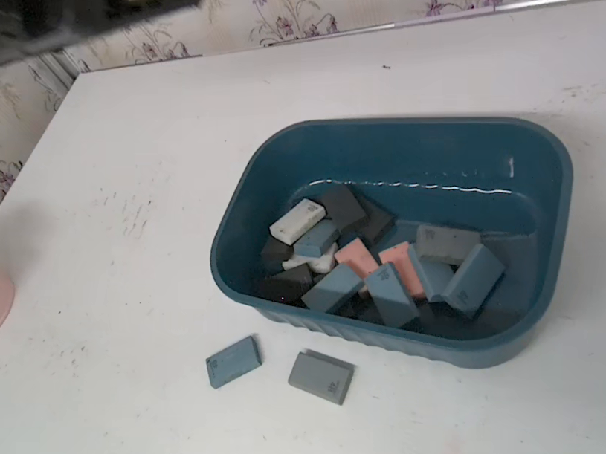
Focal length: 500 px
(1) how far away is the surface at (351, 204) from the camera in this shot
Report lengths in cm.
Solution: approx. 43.1 cm
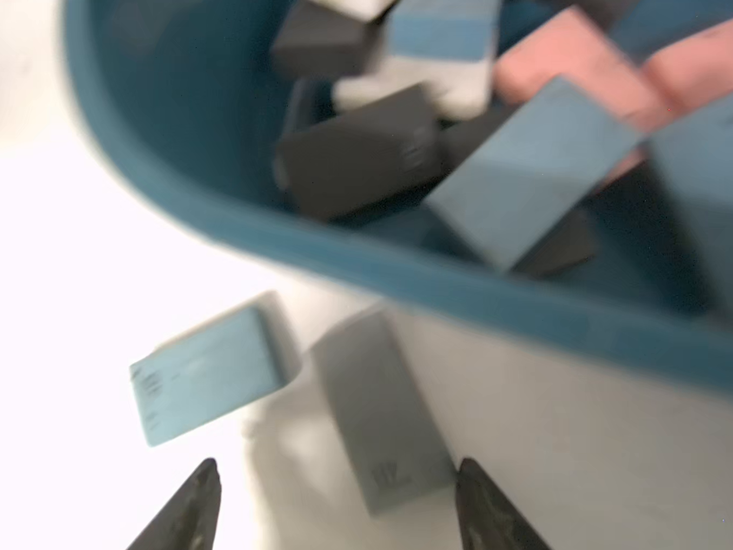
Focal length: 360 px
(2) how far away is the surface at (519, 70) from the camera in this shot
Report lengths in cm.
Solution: approx. 10.4 cm
